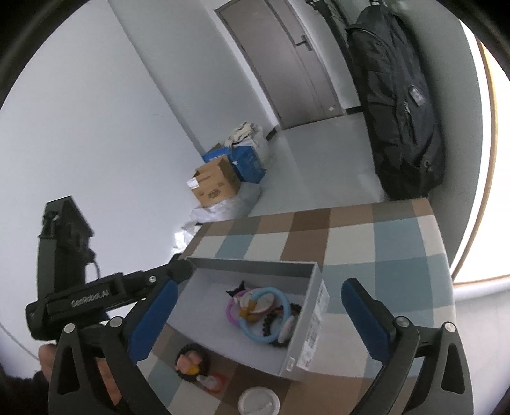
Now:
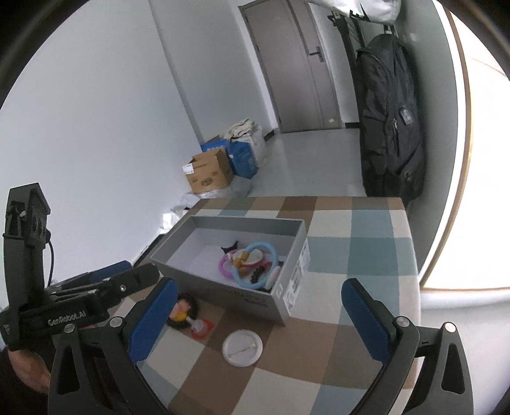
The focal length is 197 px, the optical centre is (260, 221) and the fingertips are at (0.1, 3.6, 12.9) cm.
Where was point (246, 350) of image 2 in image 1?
[262, 409]
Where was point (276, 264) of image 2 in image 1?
[289, 314]
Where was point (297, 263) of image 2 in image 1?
[313, 316]
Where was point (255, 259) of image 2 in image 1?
[265, 305]
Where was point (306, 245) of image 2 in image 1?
[323, 288]
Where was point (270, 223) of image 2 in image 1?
[278, 266]
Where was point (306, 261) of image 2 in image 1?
[324, 304]
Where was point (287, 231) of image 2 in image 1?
[299, 273]
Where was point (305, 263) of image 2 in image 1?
[323, 307]
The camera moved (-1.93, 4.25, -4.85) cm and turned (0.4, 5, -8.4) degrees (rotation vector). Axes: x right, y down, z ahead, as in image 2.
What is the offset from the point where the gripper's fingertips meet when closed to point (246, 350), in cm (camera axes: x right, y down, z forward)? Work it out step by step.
In image 1: (262, 409)
Lens distortion: too large to triangulate
Depth ≈ 16.6 cm
Right of the camera ≈ -1.4 cm
Down from the camera ≈ 12.9 cm
From the fingertips = (right, down, depth) − fingertips = (-1.4, 12.9, 16.6) − (0.1, 3.6, 12.9) = (-1.5, 9.3, 3.7) cm
Would closing now pinch that exact spot? no
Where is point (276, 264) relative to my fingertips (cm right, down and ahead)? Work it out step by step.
In image 1: (289, 314)
Lens distortion: too large to triangulate
Depth ≈ 21.9 cm
Right of the camera = (x − centre x) × depth / focal length = (276 − 260) × 21.9 / 197 = 1.8 cm
Down from the camera = (y − centre y) × depth / focal length = (264 − 221) × 21.9 / 197 = 4.8 cm
From the fingertips = (right, down, depth) − fingertips = (1.8, 4.8, 21.9) − (0.1, 3.6, 12.9) = (1.7, 1.2, 9.0) cm
Would closing now pinch that exact spot? no
